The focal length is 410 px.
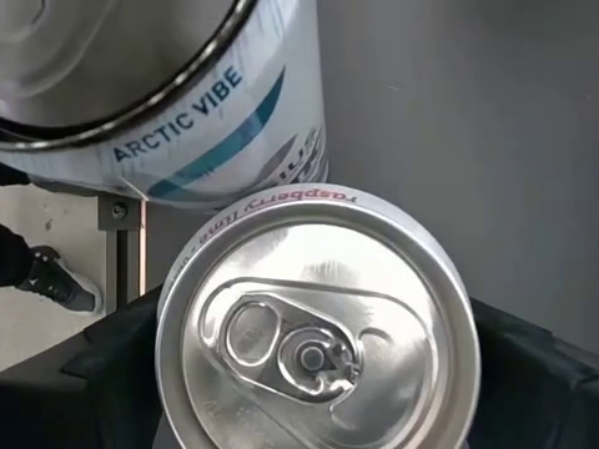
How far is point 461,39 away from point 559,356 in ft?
0.547

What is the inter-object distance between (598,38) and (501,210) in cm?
8.6

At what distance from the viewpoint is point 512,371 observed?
0.246 ft

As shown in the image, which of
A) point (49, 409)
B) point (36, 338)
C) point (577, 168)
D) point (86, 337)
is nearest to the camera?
point (49, 409)

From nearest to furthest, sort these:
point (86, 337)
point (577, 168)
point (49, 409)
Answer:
1. point (49, 409)
2. point (86, 337)
3. point (577, 168)

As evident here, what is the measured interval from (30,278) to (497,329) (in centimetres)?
118.6

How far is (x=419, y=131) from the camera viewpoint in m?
0.193

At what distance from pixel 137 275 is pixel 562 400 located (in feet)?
0.603

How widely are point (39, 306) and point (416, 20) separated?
1.271 metres

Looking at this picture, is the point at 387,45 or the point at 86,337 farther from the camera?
the point at 387,45

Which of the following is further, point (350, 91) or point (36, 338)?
point (36, 338)

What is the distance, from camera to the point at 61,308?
1108 mm

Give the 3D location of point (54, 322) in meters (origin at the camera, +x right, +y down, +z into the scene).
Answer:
(-0.708, 0.284, 1.107)

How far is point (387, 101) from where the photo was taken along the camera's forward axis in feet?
0.641

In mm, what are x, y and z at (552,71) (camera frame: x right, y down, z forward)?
(112, -68, 189)

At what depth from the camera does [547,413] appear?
2.66 inches

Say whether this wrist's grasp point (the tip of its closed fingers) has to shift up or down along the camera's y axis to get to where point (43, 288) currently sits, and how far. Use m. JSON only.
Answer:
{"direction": "down", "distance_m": 0.154}

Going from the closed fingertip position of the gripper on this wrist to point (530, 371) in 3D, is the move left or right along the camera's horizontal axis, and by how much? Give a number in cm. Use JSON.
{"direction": "right", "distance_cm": 3.7}

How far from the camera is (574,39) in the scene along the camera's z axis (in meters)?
0.189

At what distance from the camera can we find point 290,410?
0.072 meters

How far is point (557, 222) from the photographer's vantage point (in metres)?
0.184

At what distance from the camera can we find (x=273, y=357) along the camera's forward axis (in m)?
0.071

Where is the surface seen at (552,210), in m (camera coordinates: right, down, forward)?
(0.109, -0.006, 0.185)

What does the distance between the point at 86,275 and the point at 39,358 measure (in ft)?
3.921

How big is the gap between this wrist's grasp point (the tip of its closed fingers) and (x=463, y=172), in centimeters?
11.6

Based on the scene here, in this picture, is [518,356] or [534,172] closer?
[518,356]

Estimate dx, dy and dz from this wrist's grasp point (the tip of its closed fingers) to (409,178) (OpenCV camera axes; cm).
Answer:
(4.9, -4.0, 8.2)
